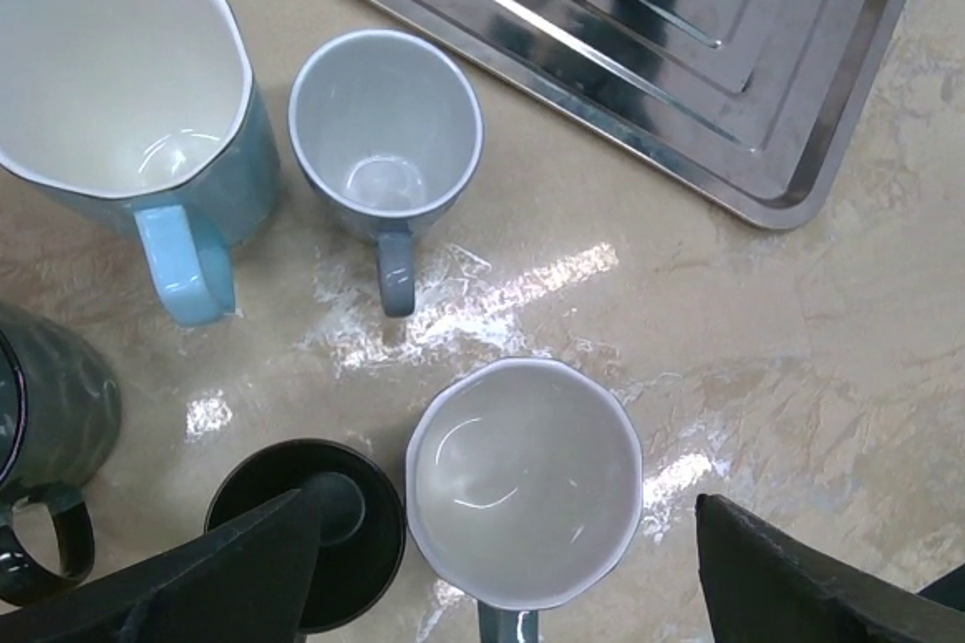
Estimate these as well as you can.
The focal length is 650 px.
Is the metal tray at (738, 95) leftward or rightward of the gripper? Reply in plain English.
Going by the photo, right.
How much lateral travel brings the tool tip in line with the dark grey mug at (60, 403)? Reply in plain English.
160 mm left or so.
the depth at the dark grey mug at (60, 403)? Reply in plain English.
About 225 mm from the camera.
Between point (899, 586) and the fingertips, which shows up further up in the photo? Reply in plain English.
The fingertips are further up in the photo.
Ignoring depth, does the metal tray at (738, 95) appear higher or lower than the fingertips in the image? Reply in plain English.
The metal tray at (738, 95) is higher in the image.
